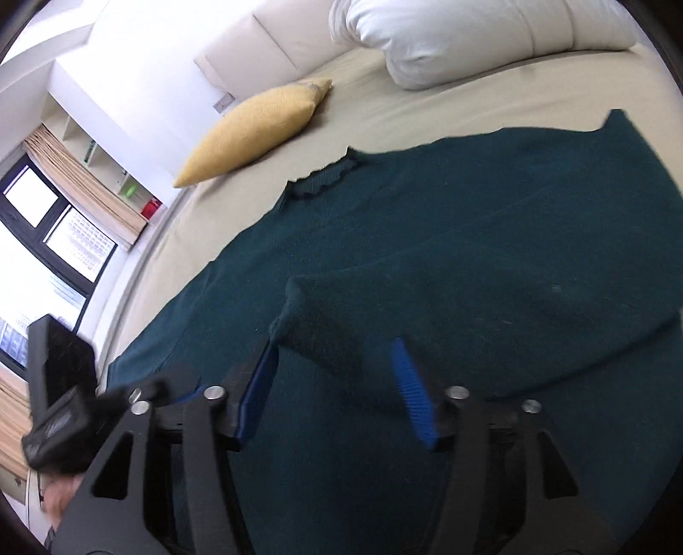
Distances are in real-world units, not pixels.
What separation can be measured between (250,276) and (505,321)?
22.2cm

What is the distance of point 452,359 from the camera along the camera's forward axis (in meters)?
0.113

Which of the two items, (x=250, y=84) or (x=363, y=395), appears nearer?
(x=363, y=395)

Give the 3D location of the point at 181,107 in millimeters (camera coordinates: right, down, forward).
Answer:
(-1096, -1226, 1352)

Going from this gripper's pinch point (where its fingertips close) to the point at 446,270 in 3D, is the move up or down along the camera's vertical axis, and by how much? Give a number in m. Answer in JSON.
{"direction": "up", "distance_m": 0.041}

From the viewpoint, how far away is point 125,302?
1134mm

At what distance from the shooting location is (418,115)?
24.9 cm

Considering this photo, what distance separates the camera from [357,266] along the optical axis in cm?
17.3

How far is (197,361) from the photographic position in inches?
8.82

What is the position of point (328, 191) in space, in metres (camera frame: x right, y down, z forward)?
(-0.004, -0.088, 0.257)

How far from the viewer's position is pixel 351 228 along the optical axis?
8.16 inches

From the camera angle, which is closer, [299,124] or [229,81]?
[299,124]

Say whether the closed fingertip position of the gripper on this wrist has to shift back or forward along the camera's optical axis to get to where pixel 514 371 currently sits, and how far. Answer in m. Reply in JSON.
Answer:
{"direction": "back", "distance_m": 0.036}

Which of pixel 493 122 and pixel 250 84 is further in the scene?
pixel 250 84

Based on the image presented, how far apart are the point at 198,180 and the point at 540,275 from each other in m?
0.643

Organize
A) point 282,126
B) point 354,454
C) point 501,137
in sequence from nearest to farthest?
1. point 354,454
2. point 501,137
3. point 282,126

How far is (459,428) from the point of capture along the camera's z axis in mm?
58

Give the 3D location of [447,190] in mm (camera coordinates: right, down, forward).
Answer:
(83, -64, 172)

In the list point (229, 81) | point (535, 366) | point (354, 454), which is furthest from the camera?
point (229, 81)

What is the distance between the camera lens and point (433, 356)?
11.9 centimetres

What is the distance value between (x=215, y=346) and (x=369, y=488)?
182mm

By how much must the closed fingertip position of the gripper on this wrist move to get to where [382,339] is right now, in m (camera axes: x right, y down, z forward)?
(0.026, -0.003, 0.009)

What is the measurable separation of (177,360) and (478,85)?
19.10 inches

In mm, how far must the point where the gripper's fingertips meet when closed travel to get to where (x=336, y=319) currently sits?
28

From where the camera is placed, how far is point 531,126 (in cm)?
14.8

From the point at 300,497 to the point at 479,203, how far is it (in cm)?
21.5

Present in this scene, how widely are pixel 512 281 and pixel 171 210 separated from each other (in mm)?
1897
